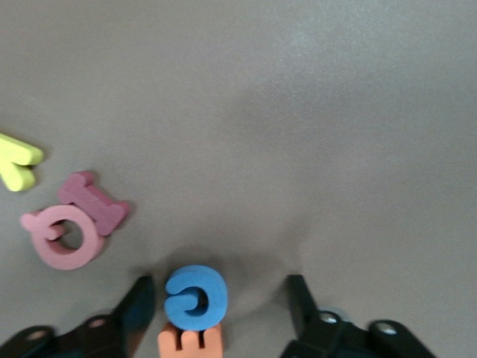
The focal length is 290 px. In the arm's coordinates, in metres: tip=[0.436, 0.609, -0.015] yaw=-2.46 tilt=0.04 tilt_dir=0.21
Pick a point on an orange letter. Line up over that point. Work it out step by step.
Orange letter: at (189, 343)
Going straight down, the gripper lands at: (221, 285)
Gap right in the image: about -0.013 m
Gap up in the image: about -0.018 m
Image right, in the arm's axes = (cos(yaw), sin(yaw)) = (cos(-2.46), sin(-2.46)) = (-0.777, -0.630)
Image up, in the arm's axes = (-sin(yaw), cos(yaw)) = (0.630, -0.777)
Move = gap right * image right + gap up * image up = -0.013 * (-0.777, -0.630) + (-0.018) * (0.630, -0.777) = (-0.001, 0.022) m
New position = tip + move = (0.436, 0.609) + (-0.001, 0.022) = (0.435, 0.631) m
Distance to move = sqrt((-0.001)^2 + 0.022^2) = 0.022 m
Lined up before the move (within 0.02 m)? 0.022 >= 0.02, so no
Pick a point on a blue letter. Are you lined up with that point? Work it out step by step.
Blue letter: at (195, 296)
Going straight down, the gripper lands at: (221, 285)
Gap right in the image: about -0.010 m
Gap up in the image: about 0.005 m (measured parallel to the ground, though from here the point appears below the landing spot)
Image right, in the arm's axes = (cos(yaw), sin(yaw)) = (cos(-2.46), sin(-2.46)) = (-0.777, -0.630)
Image up, in the arm's axes = (-sin(yaw), cos(yaw)) = (0.630, -0.777)
Move = gap right * image right + gap up * image up = -0.010 * (-0.777, -0.630) + 0.005 * (0.630, -0.777) = (0.011, 0.002) m
New position = tip + move = (0.436, 0.609) + (0.011, 0.002) = (0.447, 0.611) m
Distance to move = sqrt(0.011^2 + 0.002^2) = 0.011 m
Lined up (within 0.02 m)? 0.011 < 0.02, so yes
